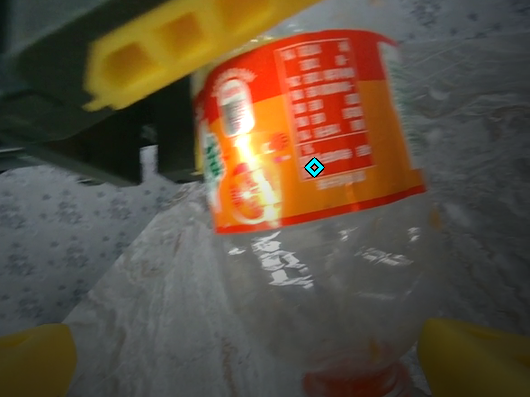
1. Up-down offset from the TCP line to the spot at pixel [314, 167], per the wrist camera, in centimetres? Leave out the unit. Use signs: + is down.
-5
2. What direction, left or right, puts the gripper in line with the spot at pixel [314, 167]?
right
